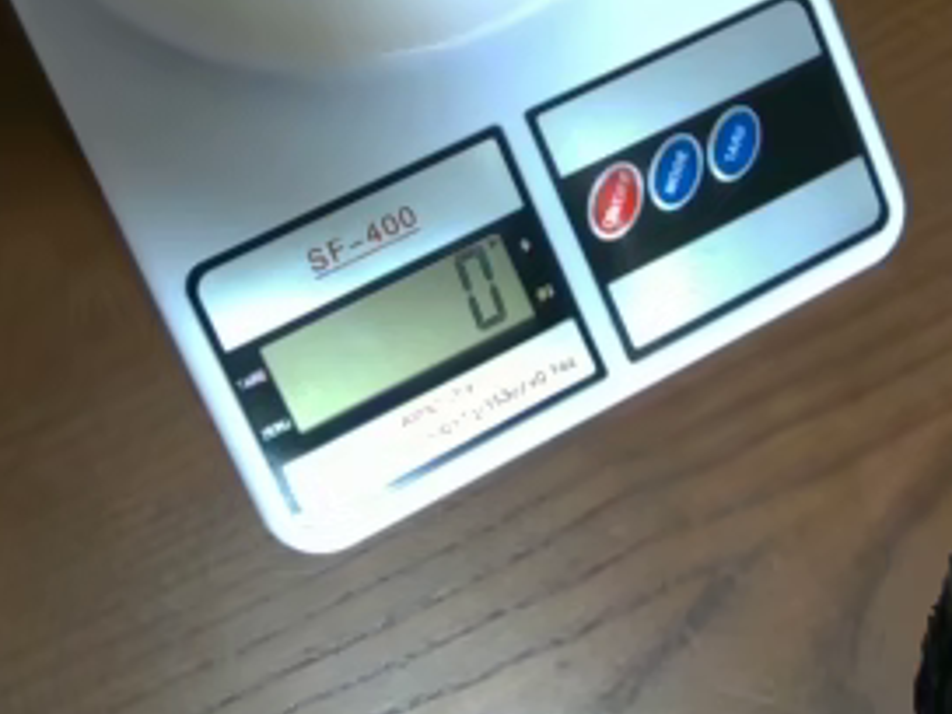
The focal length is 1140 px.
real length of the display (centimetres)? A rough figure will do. 5
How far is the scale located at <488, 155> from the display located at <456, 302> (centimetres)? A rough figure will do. 3
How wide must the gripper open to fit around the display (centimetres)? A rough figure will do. 2
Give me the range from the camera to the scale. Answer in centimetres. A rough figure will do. 22
